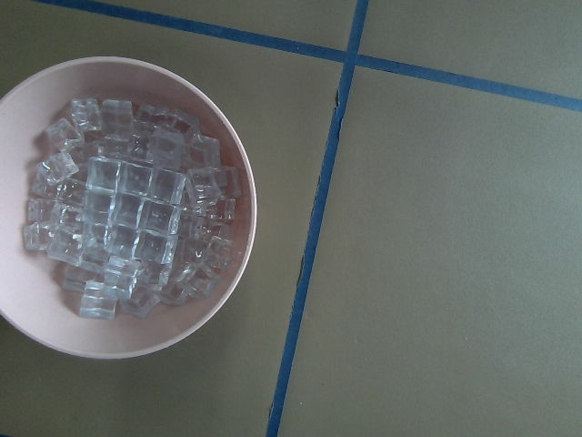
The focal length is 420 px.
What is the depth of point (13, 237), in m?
0.322
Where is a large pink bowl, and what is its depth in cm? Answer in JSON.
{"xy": [35, 304], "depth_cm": 31.0}
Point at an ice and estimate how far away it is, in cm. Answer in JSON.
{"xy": [85, 114], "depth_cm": 32.3}
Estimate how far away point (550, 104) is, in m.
0.369
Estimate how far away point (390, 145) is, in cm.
37.1
